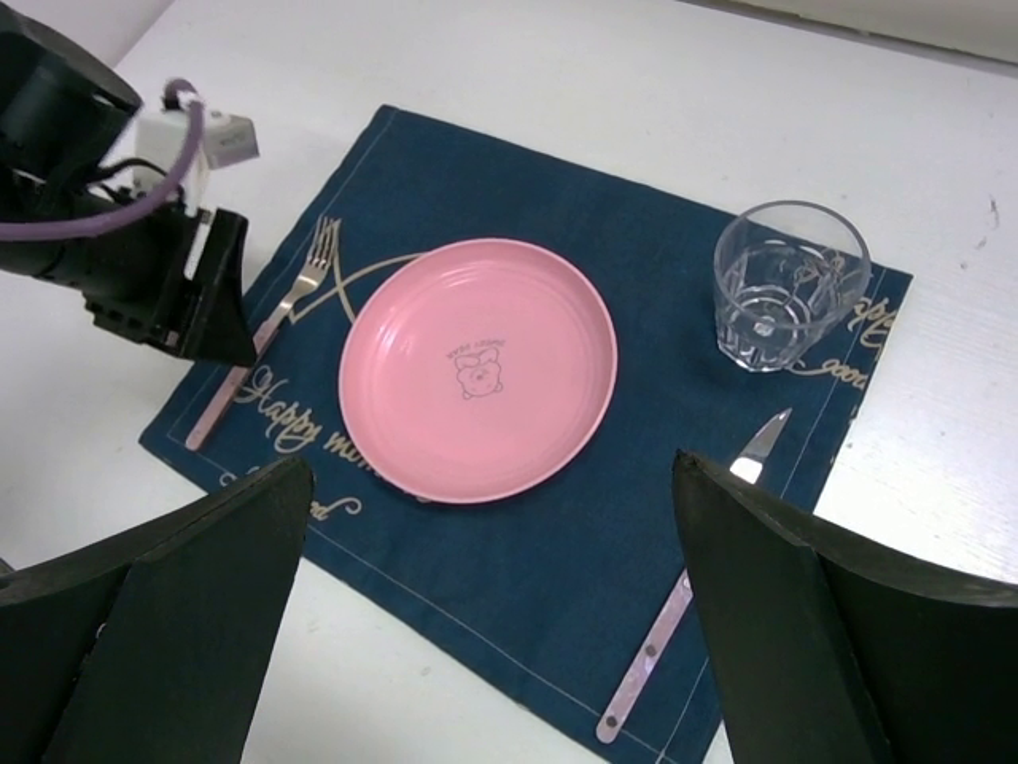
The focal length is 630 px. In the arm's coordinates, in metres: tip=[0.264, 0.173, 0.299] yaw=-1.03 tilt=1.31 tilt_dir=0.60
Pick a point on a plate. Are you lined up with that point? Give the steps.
Plate: pixel (479, 366)
Spot straight below the gripper: (588, 595)
Gap right in the picture ≈ -0.070 m
Gap up in the picture ≈ 0.160 m
Picture right, in the arm's axes = (cos(yaw), sin(yaw)) = (cos(-1.03), sin(-1.03)) = (0.515, -0.857)
Picture up, in the arm's axes = (-sin(yaw), cos(yaw)) = (0.857, 0.515)
Move = gap right · picture right + gap up · picture up = -0.070 · (0.515, -0.857) + 0.160 · (0.857, 0.515) = (0.101, 0.142) m
Target = tip + move = (0.264, 0.173) + (0.101, 0.142) = (0.365, 0.315) m
Length of the move = √(0.101² + 0.142²) = 0.174 m
Lined up (within 0.02 m)? 0.174 ≥ 0.02, so no
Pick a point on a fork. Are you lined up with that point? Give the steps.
Fork: pixel (323, 250)
Spot straight below the gripper: (588, 595)
Gap right in the picture ≈ -0.207 m
Gap up in the picture ≈ 0.282 m
Picture right, in the arm's axes = (cos(yaw), sin(yaw)) = (cos(-1.03), sin(-1.03)) = (0.515, -0.857)
Picture up, in the arm's axes = (-sin(yaw), cos(yaw)) = (0.857, 0.515)
Move = gap right · picture right + gap up · picture up = -0.207 · (0.515, -0.857) + 0.282 · (0.857, 0.515) = (0.135, 0.323) m
Target = tip + move = (0.264, 0.173) + (0.135, 0.323) = (0.399, 0.496) m
Length of the move = √(0.135² + 0.323²) = 0.350 m
Lined up (within 0.02 m)? 0.350 ≥ 0.02, so no
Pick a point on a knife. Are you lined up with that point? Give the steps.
Knife: pixel (670, 613)
Spot straight below the gripper: (588, 595)
Gap right in the picture ≈ 0.049 m
Gap up in the picture ≈ -0.012 m
Picture right, in the arm's axes = (cos(yaw), sin(yaw)) = (cos(-1.03), sin(-1.03)) = (0.515, -0.857)
Picture up, in the arm's axes = (-sin(yaw), cos(yaw)) = (0.857, 0.515)
Move = gap right · picture right + gap up · picture up = 0.049 · (0.515, -0.857) + (-0.012) · (0.857, 0.515) = (0.015, -0.048) m
Target = tip + move = (0.264, 0.173) + (0.015, -0.048) = (0.279, 0.125) m
Length of the move = √(0.015² + (-0.048)²) = 0.050 m
Lined up (within 0.02 m)? 0.050 ≥ 0.02, so no
